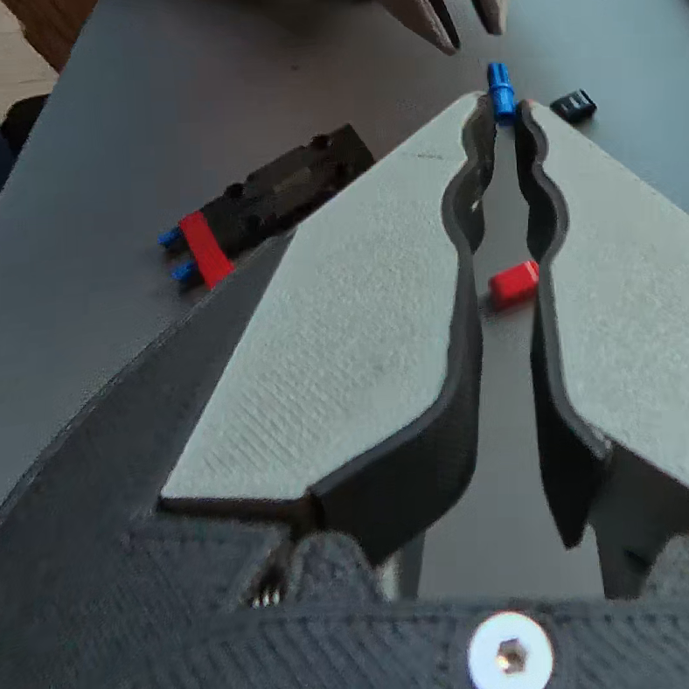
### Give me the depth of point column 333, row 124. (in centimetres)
25 centimetres

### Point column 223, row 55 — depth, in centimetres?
29 centimetres

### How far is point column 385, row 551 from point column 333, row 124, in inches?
8 inches

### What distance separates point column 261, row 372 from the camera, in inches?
3 inches

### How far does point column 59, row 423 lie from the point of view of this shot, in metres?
0.24 metres

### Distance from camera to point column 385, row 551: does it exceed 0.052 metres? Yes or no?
Yes

